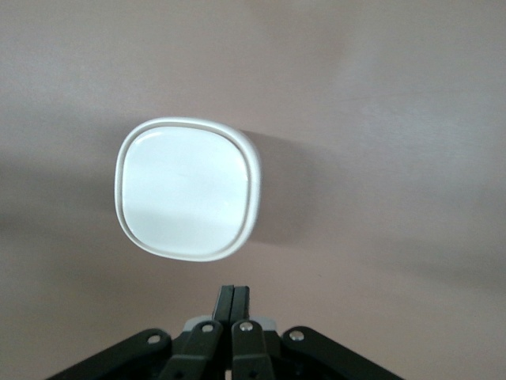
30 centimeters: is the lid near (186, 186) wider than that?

no

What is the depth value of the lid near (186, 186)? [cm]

about 27 centimeters

